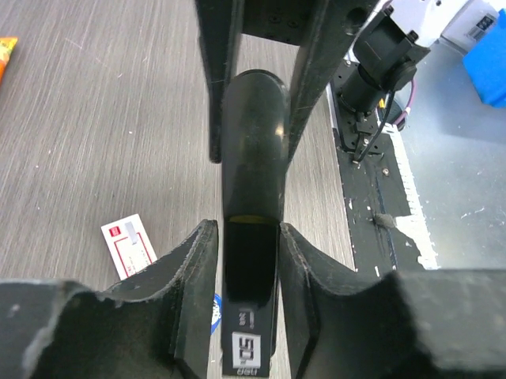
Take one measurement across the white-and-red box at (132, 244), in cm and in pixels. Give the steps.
Physical span ~ 3.8 cm
Edges: (111, 253), (148, 238)
Apparent span = sqrt((148 - 111)**2 + (253 - 238)**2) = 40 px
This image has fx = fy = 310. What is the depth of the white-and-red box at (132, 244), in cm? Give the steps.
Distance = focal length * physical span / apparent span = 310 * 3.8 / 40 = 29.4 cm
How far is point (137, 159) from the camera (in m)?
0.37
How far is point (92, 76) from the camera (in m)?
0.41
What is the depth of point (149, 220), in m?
0.34
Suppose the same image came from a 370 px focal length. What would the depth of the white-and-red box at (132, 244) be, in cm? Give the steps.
Distance = focal length * physical span / apparent span = 370 * 3.8 / 40 = 35.1 cm
